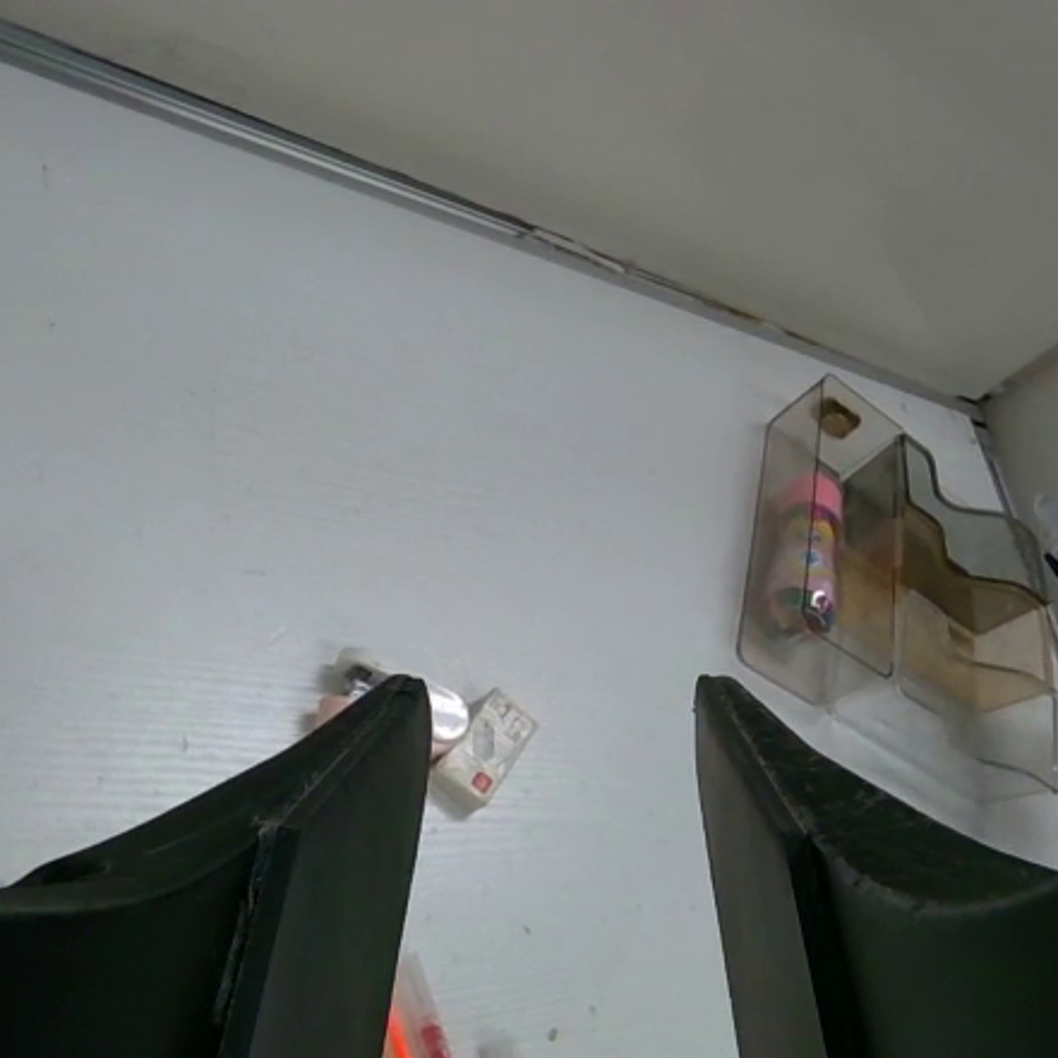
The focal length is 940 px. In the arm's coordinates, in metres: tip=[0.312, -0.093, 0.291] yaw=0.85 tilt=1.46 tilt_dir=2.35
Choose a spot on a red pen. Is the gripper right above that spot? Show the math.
Red pen: pixel (416, 1006)
Going straight down, the gripper lands at: (170, 965)
Error right in the image ≈ 0.102 m
Error up in the image ≈ -0.007 m
Image right, in the arm's axes = (cos(yaw), sin(yaw)) = (cos(0.85), sin(0.85)) = (0.660, 0.751)
Image up, in the arm's axes = (-sin(yaw), cos(yaw)) = (-0.751, 0.660)
Move = error right · image right + error up · image up = 0.102 · (0.660, 0.751) + (-0.007) · (-0.751, 0.660) = (0.073, 0.072) m
Target = tip + move = (0.312, -0.093) + (0.073, 0.072) = (0.385, -0.021) m
Distance to move = √(0.073² + 0.072²) = 0.103 m
Lined up (within 0.02 m)? 0.103 ≥ 0.02, so no
